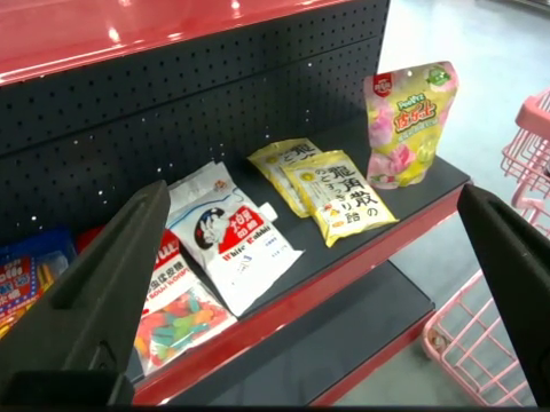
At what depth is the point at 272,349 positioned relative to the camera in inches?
31.41

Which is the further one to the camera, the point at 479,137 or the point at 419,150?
the point at 479,137

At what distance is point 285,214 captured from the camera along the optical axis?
604 millimetres

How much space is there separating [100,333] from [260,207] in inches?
19.55

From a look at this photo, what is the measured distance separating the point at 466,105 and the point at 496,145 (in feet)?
1.031

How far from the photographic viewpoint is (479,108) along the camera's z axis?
1.797 metres

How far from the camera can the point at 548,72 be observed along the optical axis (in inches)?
80.73

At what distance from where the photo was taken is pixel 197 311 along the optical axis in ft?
1.547

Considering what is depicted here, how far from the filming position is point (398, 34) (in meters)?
2.476

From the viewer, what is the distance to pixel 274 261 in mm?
523

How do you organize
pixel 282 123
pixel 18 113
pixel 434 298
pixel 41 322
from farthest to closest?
pixel 434 298
pixel 282 123
pixel 18 113
pixel 41 322

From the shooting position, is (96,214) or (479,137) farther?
(479,137)

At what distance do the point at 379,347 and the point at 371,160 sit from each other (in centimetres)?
42.8

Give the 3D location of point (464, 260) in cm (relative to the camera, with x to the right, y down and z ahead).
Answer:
(53.9, 15.7, 103.3)

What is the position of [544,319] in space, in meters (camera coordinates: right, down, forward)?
(0.063, 0.027, 0.083)

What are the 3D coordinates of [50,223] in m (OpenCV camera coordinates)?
(-0.333, 0.027, 0.560)

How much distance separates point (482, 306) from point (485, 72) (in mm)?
1616

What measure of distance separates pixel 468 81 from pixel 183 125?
6.267ft

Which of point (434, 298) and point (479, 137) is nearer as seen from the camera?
point (434, 298)

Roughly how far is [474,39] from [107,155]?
2.571m

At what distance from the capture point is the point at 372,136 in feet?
1.943

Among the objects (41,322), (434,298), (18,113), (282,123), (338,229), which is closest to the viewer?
(41,322)

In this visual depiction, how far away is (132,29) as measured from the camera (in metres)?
0.199
